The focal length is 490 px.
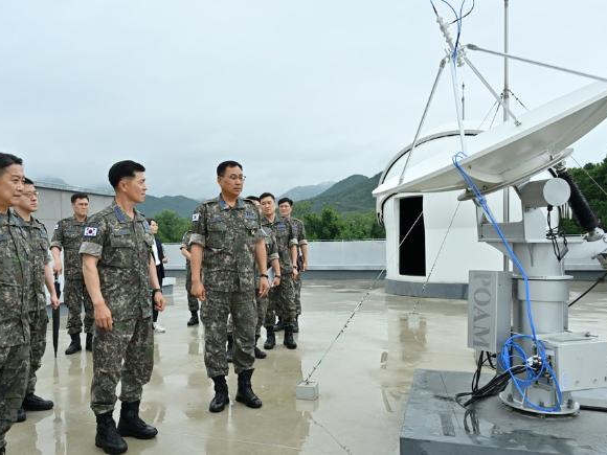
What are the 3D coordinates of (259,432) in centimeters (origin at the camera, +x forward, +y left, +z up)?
(336, 31, -142)

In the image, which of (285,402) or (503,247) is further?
(285,402)

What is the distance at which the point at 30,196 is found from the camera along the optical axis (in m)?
3.99

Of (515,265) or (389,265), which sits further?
(389,265)

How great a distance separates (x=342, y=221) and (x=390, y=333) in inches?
804

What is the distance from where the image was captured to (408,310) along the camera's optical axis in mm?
8807

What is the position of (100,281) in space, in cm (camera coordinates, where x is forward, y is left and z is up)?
(317, 133, -36)

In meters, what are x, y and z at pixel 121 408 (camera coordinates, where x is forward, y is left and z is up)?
(3.30, 1.24, -1.24)

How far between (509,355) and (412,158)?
7995mm

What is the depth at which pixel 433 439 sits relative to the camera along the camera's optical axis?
2579mm

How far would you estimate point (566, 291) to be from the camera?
10.2 ft

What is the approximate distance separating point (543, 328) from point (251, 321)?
2128 millimetres

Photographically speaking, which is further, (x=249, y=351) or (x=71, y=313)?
(x=71, y=313)

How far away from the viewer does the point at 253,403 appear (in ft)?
12.6

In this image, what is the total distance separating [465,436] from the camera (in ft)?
8.67

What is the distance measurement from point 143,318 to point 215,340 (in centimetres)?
80

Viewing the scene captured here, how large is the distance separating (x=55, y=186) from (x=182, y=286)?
14.6 feet

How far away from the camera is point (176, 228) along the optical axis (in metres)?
37.4

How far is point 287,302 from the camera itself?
20.4 ft

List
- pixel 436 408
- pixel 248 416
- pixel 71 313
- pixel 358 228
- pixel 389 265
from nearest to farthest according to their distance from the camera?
pixel 436 408 → pixel 248 416 → pixel 71 313 → pixel 389 265 → pixel 358 228

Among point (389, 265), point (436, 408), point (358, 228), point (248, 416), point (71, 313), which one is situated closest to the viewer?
point (436, 408)

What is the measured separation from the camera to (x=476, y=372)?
3.46 m

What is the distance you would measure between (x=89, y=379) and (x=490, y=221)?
3.90 m
